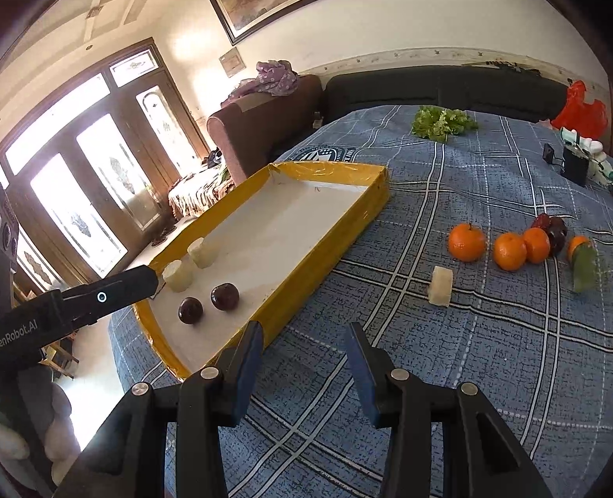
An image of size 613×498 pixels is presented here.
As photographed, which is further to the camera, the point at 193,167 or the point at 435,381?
the point at 193,167

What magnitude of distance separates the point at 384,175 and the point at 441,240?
0.105m

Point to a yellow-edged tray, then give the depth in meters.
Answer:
(329, 245), 0.217 meters

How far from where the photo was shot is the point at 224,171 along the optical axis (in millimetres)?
1814

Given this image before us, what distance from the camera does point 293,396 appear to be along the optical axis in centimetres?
15.5

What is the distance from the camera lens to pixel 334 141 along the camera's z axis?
0.505m

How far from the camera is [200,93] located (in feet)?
7.828

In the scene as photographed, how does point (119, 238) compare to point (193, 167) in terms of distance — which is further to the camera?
point (193, 167)

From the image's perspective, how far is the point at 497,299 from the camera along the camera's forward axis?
0.151 meters

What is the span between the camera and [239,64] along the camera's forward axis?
6.095ft

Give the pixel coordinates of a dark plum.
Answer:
[557, 234]

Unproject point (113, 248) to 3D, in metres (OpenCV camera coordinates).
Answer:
(-2.370, -0.057, 2.275)

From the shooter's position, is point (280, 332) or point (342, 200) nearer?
point (280, 332)

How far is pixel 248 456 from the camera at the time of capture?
12.0 cm

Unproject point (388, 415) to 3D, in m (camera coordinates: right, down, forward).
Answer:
(0.026, 0.051, 0.058)

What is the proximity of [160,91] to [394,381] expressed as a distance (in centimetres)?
365.6

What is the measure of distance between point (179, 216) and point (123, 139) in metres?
1.305

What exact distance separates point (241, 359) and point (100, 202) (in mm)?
3148

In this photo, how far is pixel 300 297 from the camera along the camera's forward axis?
8.05 inches
